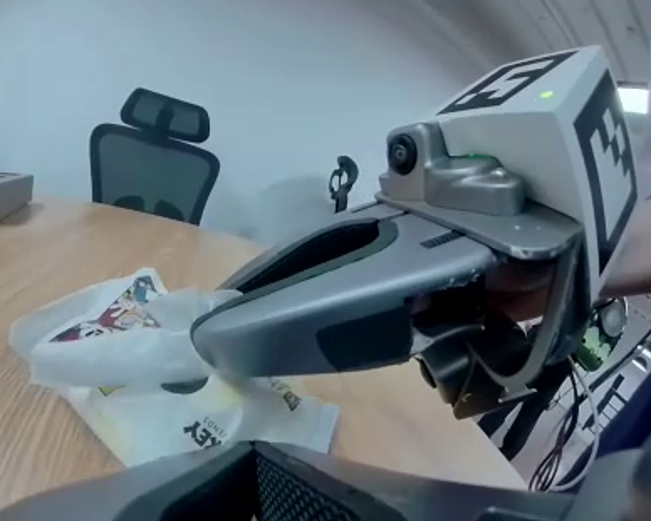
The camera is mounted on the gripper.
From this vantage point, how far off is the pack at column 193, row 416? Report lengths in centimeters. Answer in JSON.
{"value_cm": 8}
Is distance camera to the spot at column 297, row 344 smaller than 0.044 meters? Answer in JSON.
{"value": false}
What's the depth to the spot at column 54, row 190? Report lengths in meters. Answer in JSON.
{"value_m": 0.94}
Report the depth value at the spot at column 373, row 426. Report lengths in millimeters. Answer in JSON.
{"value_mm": 173}
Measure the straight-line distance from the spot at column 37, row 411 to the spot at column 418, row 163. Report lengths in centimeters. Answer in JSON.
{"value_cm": 22}
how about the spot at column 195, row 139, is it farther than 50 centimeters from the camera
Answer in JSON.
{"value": true}
